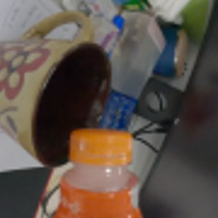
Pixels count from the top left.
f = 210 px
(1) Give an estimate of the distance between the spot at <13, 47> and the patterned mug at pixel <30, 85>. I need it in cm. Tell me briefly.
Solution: Straight line: 4.9 cm.
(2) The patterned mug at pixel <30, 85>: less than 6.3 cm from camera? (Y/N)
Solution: N
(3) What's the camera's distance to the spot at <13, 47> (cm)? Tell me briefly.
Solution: Its depth is about 13.2 cm.
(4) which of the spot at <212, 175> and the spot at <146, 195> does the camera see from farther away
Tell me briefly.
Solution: Looks like the spot at <146, 195>.
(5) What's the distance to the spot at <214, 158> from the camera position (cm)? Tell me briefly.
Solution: The spot at <214, 158> sits about 37.7 cm away.
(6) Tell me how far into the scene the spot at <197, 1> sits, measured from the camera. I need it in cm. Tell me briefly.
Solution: It's about 37.9 cm away.
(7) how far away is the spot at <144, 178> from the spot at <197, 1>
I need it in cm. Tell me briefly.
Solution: Looks like 45.7 cm.
